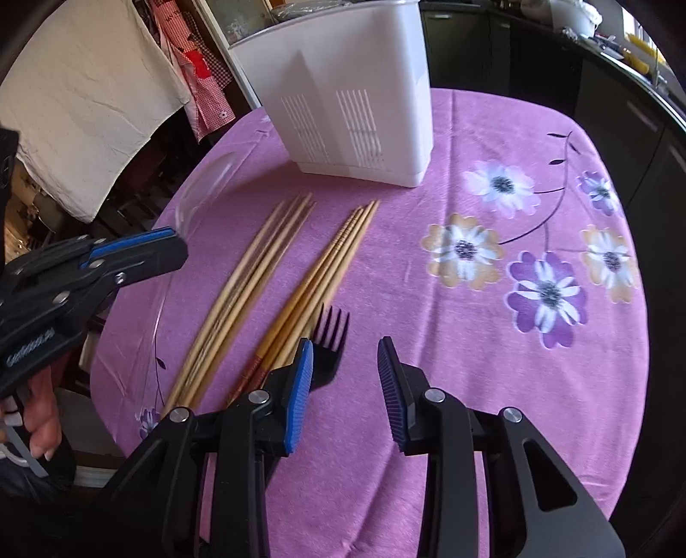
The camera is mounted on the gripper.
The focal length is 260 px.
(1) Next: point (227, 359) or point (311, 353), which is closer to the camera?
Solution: point (311, 353)
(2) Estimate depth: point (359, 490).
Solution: 12.3 centimeters
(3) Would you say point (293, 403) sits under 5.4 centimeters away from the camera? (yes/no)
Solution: no
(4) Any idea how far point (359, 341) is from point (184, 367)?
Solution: 15.4 centimeters
